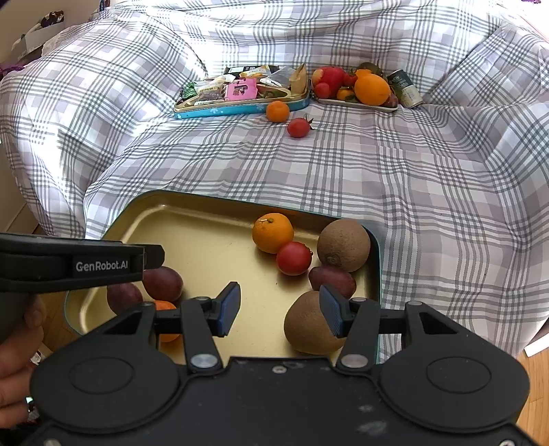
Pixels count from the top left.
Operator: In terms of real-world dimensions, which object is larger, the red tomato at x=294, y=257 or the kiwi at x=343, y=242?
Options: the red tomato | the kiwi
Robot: the kiwi
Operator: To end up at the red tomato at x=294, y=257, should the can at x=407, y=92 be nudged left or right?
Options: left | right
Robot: left
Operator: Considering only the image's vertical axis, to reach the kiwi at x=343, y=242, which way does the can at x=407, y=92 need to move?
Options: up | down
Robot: down
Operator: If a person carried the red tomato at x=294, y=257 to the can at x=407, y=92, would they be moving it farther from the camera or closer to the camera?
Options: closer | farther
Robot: farther
